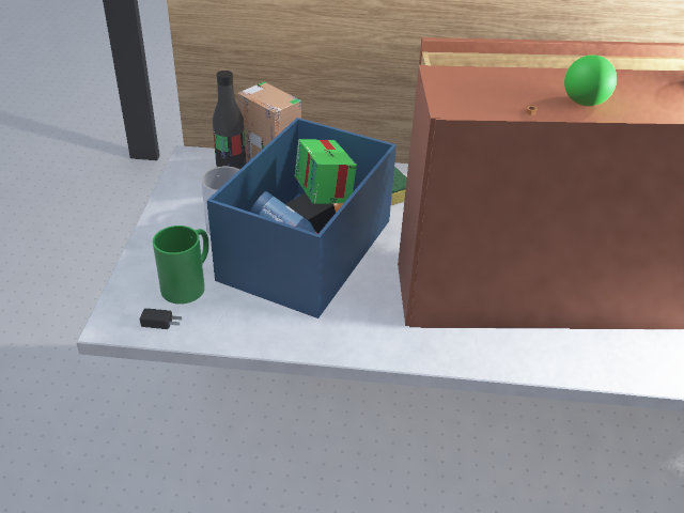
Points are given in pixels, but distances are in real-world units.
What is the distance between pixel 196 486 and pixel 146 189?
50.85 inches

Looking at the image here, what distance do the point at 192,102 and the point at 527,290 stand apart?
87.3 centimetres

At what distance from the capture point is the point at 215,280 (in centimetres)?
129.0

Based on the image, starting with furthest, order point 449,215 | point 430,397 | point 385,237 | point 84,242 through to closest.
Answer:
1. point 84,242
2. point 430,397
3. point 385,237
4. point 449,215

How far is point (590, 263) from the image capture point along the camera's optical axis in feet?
3.739

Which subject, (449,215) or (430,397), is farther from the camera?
(430,397)

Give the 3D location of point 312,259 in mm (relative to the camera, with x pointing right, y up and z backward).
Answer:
(-45, -4, -1154)

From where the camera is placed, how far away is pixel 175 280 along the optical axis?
3.973 ft

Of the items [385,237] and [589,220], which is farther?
[385,237]

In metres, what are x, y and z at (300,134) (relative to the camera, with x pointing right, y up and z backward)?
(-0.077, 0.229, -1.405)

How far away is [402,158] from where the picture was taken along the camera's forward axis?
169.0cm

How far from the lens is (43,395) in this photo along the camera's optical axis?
201.0cm

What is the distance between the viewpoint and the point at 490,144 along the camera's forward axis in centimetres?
100.1

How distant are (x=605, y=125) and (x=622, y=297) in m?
0.326

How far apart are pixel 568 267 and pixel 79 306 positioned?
5.298 feet

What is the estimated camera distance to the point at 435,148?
100.2 centimetres

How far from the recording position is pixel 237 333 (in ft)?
3.926
